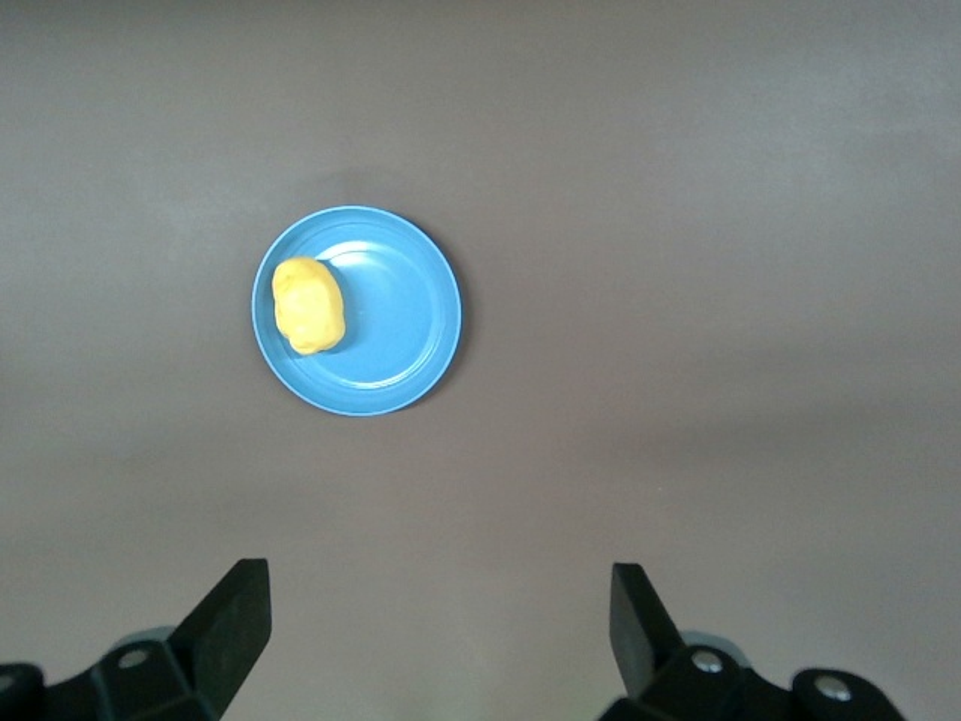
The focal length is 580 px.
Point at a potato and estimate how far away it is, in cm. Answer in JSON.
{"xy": [311, 305], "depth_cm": 51.8}
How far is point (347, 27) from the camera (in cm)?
52.3
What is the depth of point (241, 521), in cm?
61.2
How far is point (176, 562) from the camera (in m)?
0.62
